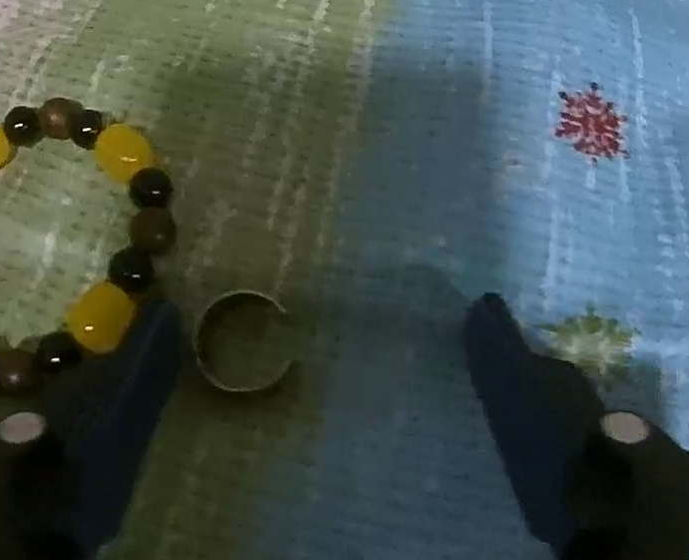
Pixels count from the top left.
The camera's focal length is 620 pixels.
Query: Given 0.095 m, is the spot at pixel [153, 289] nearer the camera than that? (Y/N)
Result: N.
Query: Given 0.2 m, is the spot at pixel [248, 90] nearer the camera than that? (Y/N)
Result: Y.
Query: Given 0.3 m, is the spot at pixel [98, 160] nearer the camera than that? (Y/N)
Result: Y.
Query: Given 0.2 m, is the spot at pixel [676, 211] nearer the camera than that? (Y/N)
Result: Y.
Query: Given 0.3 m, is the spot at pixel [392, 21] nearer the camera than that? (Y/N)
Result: Y.
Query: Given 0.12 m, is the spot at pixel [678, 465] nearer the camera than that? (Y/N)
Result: Y.
